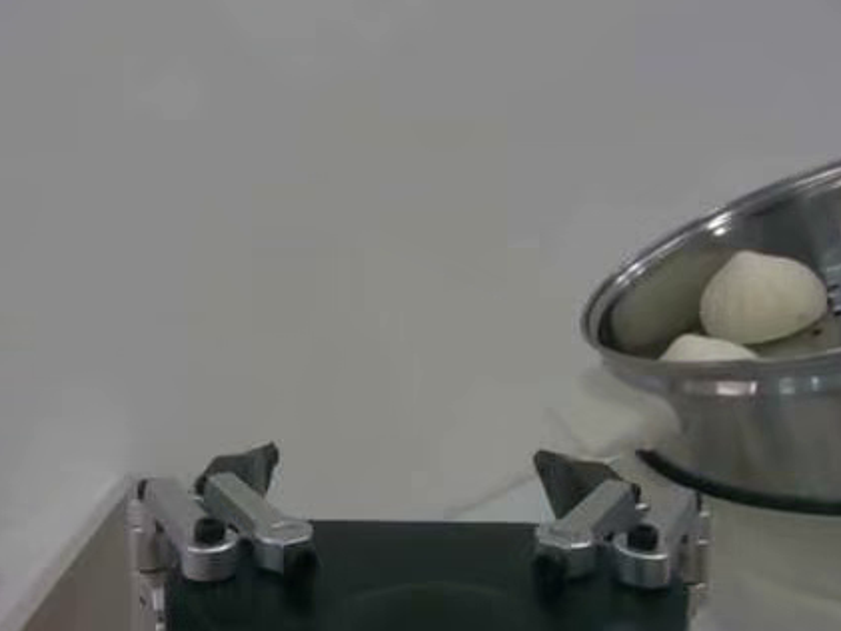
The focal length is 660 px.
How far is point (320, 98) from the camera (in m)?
0.64
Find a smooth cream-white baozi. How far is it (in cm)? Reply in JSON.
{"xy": [764, 298], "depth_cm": 43.0}
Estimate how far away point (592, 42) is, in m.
0.64
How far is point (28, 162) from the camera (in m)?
0.64
